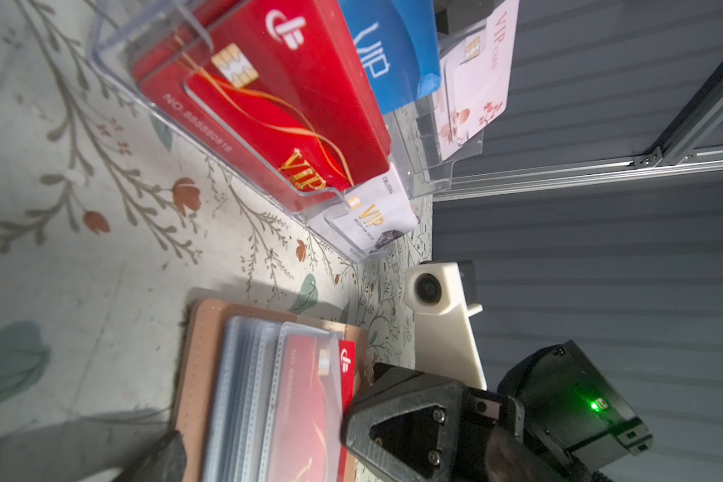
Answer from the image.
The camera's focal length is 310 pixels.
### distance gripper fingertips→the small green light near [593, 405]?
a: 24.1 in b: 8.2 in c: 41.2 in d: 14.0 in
b

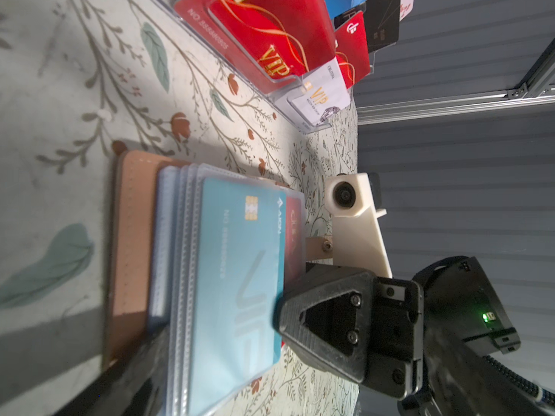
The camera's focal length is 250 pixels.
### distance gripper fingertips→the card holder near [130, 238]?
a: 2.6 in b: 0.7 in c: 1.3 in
a

